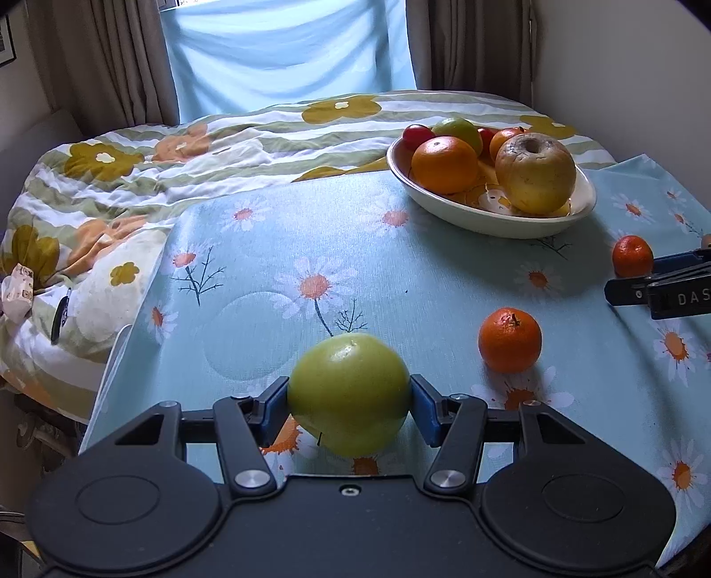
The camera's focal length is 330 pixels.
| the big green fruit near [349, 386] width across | 0.050 metres |
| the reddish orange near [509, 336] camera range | 0.157 metres |
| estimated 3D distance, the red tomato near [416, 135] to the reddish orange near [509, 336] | 0.227 metres |
